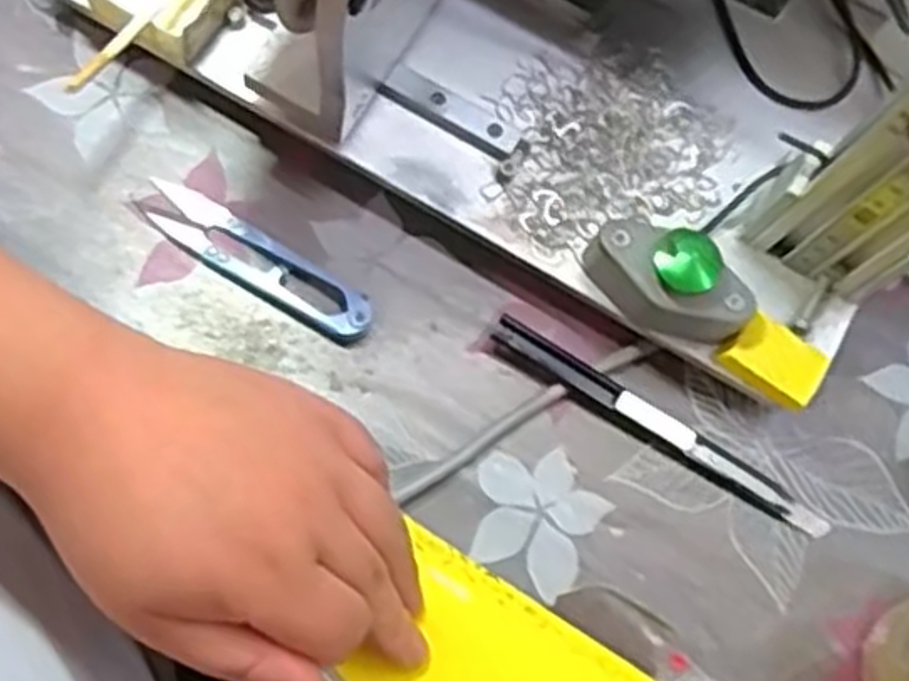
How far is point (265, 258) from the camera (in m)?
0.41
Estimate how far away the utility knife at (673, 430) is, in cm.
40.1
